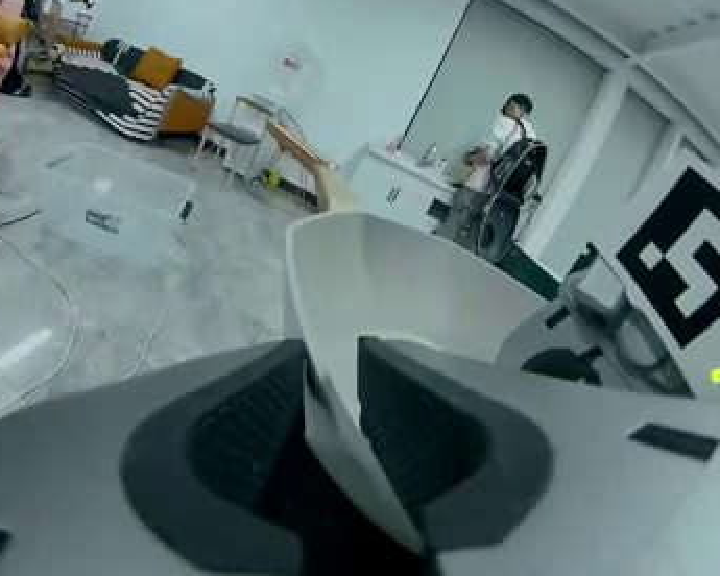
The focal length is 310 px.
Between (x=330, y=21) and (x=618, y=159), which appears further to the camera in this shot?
(x=618, y=159)

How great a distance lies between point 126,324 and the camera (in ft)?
3.095

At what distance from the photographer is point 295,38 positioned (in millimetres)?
2149

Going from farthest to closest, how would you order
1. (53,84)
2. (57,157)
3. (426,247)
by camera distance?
1. (53,84)
2. (57,157)
3. (426,247)

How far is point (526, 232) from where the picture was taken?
2.984 meters

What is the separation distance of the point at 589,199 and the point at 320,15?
125.69 inches

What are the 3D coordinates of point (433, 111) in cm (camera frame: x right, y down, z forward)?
(69.9, -154.1, 250.4)

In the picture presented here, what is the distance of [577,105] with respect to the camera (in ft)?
7.949

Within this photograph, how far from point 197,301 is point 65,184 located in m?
0.710

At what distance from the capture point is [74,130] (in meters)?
1.591

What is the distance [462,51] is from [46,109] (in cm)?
371.3

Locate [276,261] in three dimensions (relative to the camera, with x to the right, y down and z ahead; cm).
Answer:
(-47.4, -13.7, 177.2)

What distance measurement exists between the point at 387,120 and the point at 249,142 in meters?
1.255

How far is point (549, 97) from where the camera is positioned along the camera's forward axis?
2.402m

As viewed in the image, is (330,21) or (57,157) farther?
(330,21)

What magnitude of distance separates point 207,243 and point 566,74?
339.9 cm

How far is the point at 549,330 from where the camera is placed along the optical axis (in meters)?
0.179

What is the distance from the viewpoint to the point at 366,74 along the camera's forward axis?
7.593ft

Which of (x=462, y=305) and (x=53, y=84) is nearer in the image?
(x=462, y=305)

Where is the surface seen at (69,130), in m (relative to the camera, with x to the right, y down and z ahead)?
(-2.155, -1.012, 1.558)

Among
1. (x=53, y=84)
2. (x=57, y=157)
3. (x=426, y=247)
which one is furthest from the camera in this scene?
(x=53, y=84)

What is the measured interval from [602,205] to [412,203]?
7.092ft

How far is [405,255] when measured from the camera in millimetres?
276
